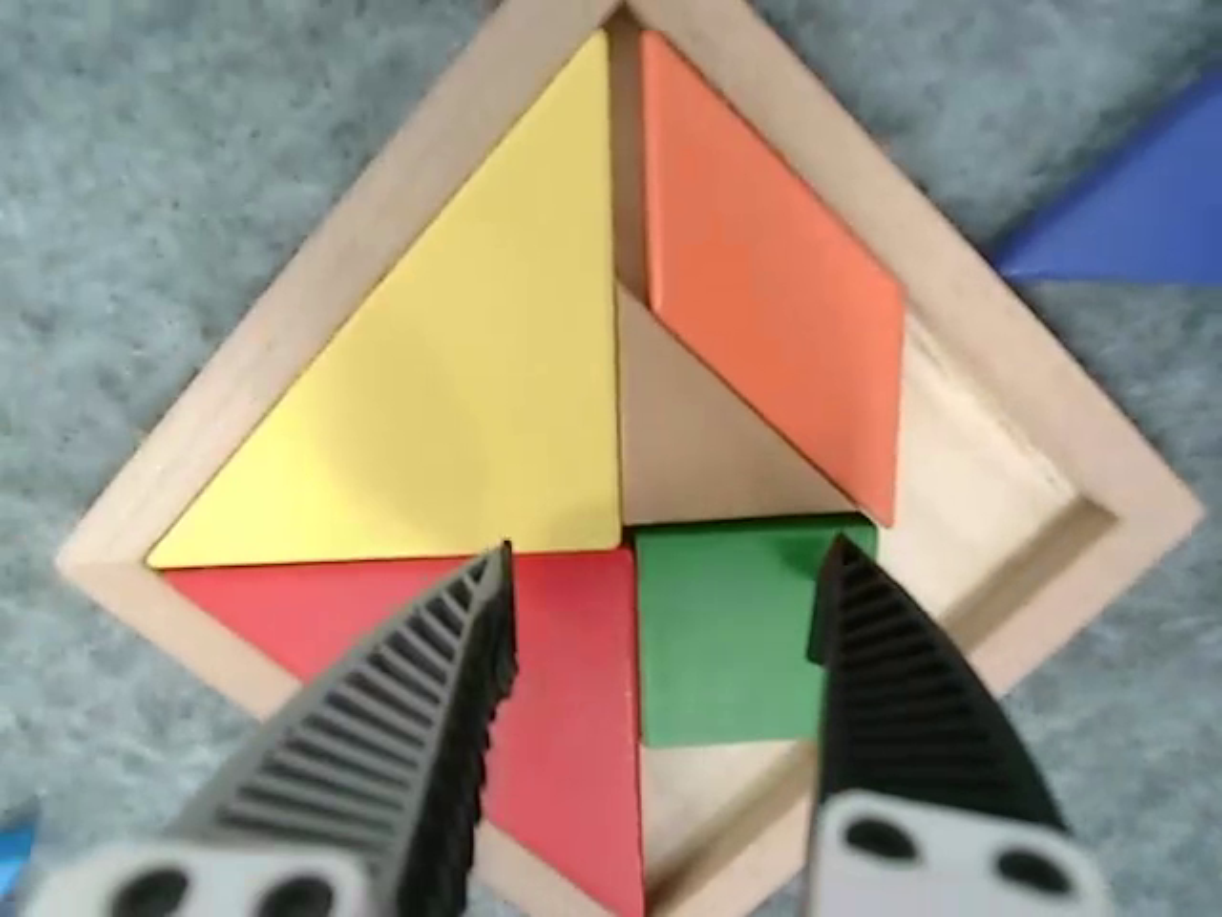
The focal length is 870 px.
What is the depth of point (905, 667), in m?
0.097
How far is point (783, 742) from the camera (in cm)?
13.5
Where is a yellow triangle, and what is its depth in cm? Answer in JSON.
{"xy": [447, 428], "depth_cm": 11.3}
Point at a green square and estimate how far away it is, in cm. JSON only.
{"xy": [722, 587], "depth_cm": 12.0}
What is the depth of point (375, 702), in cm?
9.2
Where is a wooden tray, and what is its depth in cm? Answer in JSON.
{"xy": [1037, 505], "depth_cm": 12.3}
